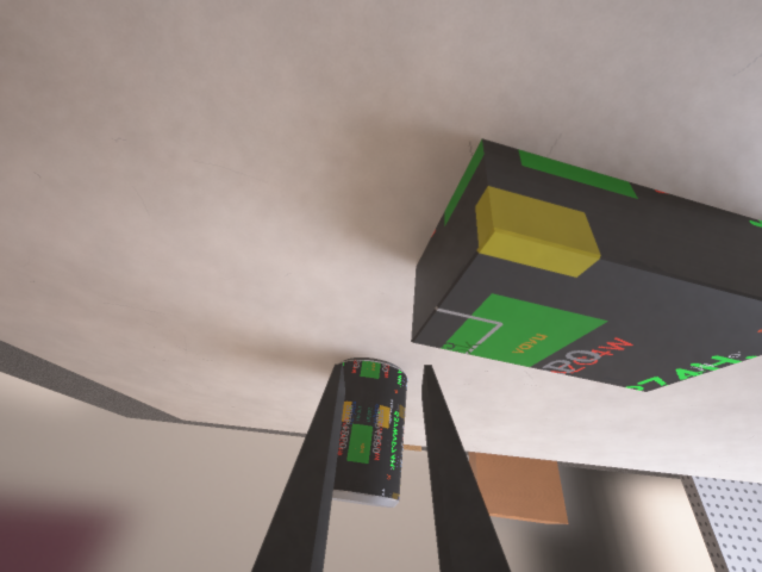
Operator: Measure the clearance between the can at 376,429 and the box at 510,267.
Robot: 13.6 cm
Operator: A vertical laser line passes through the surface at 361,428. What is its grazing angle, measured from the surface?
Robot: 0°
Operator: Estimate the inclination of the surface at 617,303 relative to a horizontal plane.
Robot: 0°
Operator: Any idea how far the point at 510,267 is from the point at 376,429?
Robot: 20.2 cm
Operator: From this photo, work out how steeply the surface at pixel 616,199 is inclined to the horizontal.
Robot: 90°
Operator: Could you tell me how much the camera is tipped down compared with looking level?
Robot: 36°
